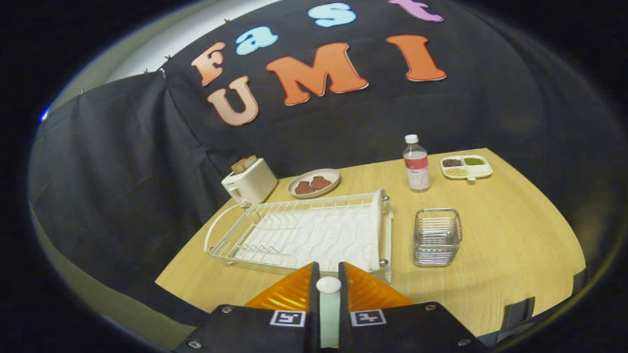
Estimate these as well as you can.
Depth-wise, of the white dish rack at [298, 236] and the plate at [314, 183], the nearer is the white dish rack.
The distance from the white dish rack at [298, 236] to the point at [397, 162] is 474 mm.
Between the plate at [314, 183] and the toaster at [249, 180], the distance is 228 mm.
